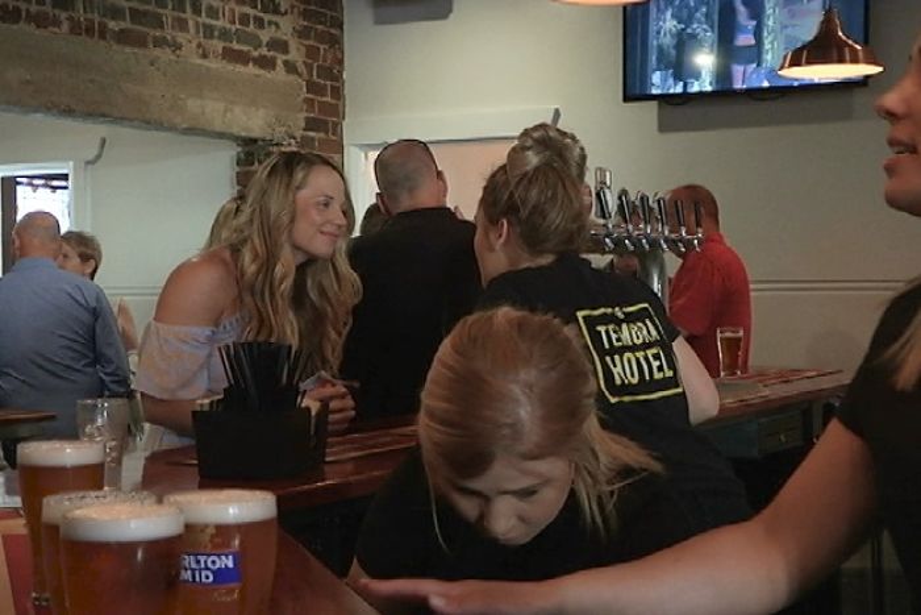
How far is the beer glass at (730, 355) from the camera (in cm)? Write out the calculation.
Edges: (730, 327), (730, 377)
Actual size: about 16.5 cm
Size in the image = 377 - 327 = 50 px
Focal length: about 1420 px
Distance from the camera = focal length * actual size / size in the image = 1420 * 16.5 / 50 = 468.6 cm
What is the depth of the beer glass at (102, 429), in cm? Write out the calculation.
Edges: (105, 398), (105, 487)
Actual size: about 14.1 cm
Size in the image = 487 - 398 = 89 px
Distance from the camera = focal length * actual size / size in the image = 1420 * 14.1 / 89 = 225.0 cm
